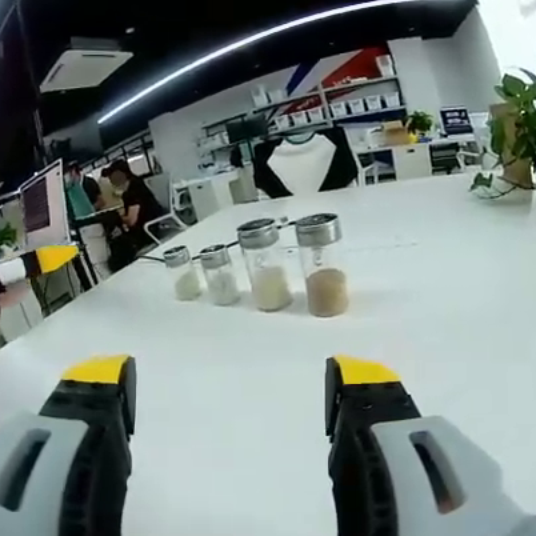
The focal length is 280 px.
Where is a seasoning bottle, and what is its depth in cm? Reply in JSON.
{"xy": [318, 231], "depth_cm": 30.6}
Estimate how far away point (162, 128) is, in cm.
556.6
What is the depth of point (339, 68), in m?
4.17
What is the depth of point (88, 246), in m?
1.99
